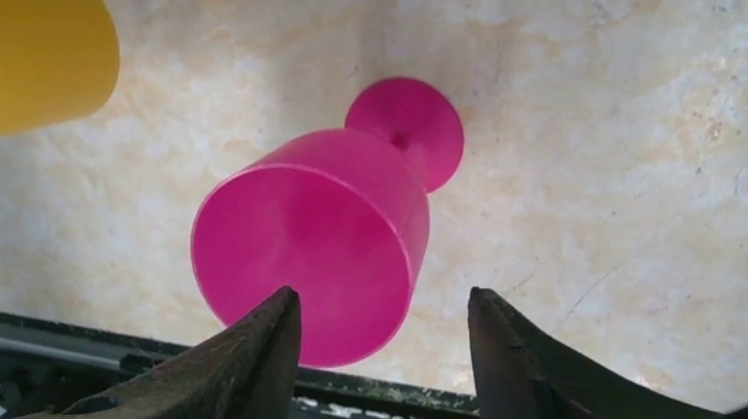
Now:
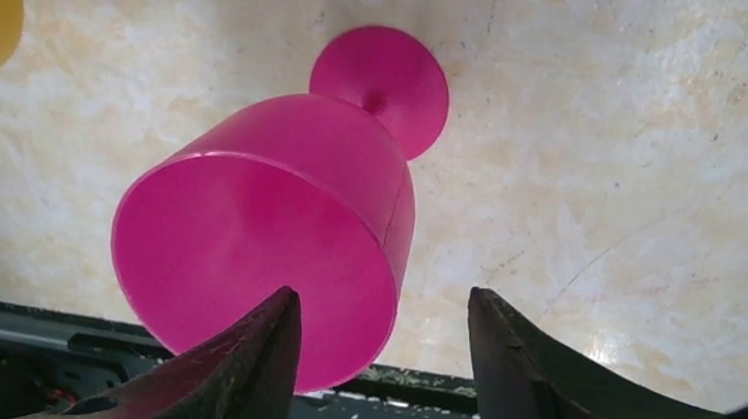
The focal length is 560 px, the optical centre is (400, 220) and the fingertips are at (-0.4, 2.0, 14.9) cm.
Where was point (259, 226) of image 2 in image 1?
[302, 237]
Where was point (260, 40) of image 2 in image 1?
[303, 90]
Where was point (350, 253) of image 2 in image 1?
[375, 261]
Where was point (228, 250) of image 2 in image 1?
[276, 259]
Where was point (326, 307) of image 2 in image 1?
[352, 312]
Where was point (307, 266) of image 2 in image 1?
[338, 273]
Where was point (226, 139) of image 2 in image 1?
[282, 158]
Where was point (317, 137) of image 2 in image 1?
[350, 157]
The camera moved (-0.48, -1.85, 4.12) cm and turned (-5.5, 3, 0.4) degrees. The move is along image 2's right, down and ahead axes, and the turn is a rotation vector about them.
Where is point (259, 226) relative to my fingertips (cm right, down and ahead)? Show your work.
Match in image 1: (302, 237)
Lens distortion: small
With the camera's turn undone = (302, 237) rotated by (5.5, -3, -0.4) degrees = (271, 184)
Parallax in y = 184 - 226 = -42 px
Pixels from centre = 184 - 220 = -36 px
Depth = (focal length × move down - pixels from centre × move ahead) / parallax = (560 × (-1.85) - (-36) × 4.12) / (-42) = (-1036 - (-148.32)) / (-42) = -887.68 / (-42) = 21.1 cm
Right of the camera = (x - centre x) × depth / focal length = (259 - 400) × 21.1 / 560 = -5.3 cm
Down from the camera = (y - centre y) × depth / focal length = (226 - 220) × 21.1 / 560 = 0.2 cm
Offset = (right, down, depth) - fingertips = (-5.3, 0.2, 21.1) - (-0.4, 2.0, 14.9) = (-4.9, -1.8, 6.2) cm
Would the fingertips close on that exact spot? no
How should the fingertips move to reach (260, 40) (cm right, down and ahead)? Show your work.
Match in image 1: (303, 90)
Lens distortion: small
With the camera's turn undone = (303, 90) rotated by (5.5, -3, -0.4) degrees = (268, 31)
Parallax in y = 31 - 40 = -9 px, too small to triangulate
Estimated depth ≈ 29.1 cm
Right of the camera = (x - centre x) × depth / focal length = (260 - 400) × 29.1 / 560 = -7.3 cm
Down from the camera = (y - centre y) × depth / focal length = (40 - 220) × 29.1 / 560 = -9.4 cm
Offset = (right, down, depth) - fingertips = (-7.3, -9.4, 29.1) - (-0.4, 2.0, 14.9) = (-6.9, -11.4, 14.2) cm
Would the fingertips close on that exact spot? no
